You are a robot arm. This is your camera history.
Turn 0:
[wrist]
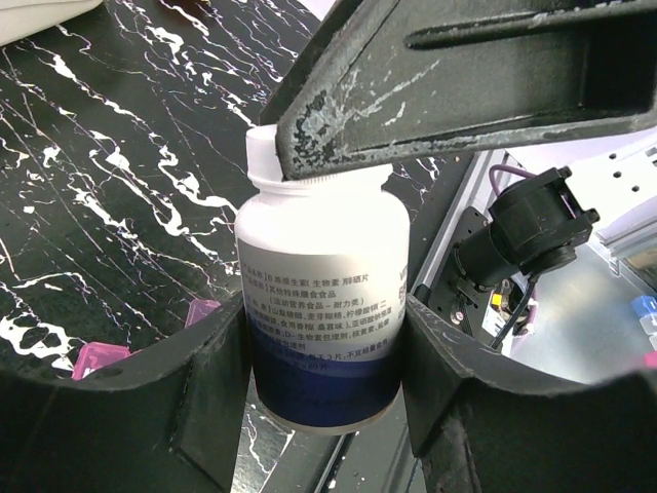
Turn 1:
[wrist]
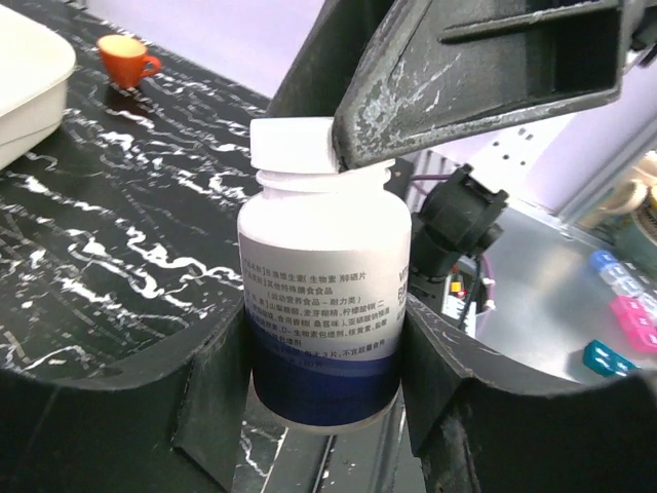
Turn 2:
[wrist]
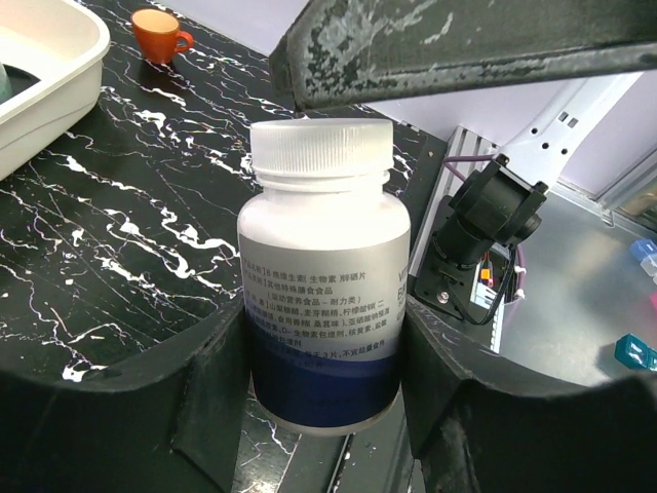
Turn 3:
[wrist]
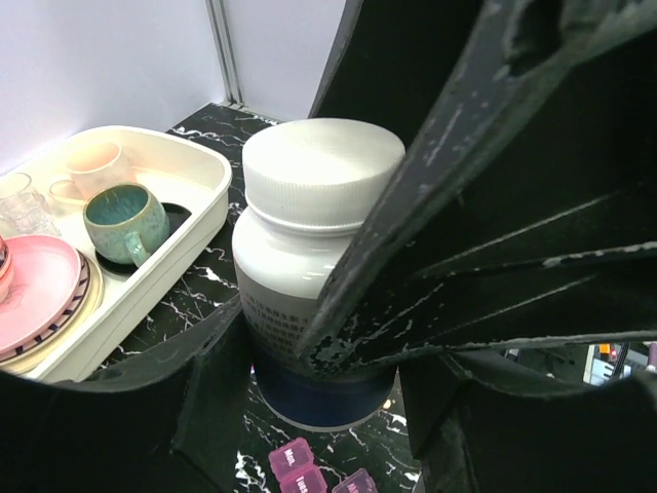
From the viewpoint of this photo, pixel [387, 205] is 0.069 m away.
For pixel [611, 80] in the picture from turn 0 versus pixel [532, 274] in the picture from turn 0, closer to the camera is pixel [611, 80] in the picture from turn 0.
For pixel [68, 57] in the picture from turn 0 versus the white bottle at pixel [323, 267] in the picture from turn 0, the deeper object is pixel [68, 57] in the picture from turn 0.
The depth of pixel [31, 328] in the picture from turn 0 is 0.256 m.
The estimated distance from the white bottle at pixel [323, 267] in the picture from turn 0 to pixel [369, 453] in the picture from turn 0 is 0.277 m.
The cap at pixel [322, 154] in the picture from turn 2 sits 0.093 m from the camera.
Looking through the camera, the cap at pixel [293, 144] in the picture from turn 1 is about 0.095 m away.
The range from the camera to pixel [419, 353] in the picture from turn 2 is 0.108 m.
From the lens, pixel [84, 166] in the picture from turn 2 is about 0.452 m away.
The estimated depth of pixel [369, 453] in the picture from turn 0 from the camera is 0.319 m.
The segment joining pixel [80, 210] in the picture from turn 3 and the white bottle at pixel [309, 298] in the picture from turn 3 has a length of 0.697 m.
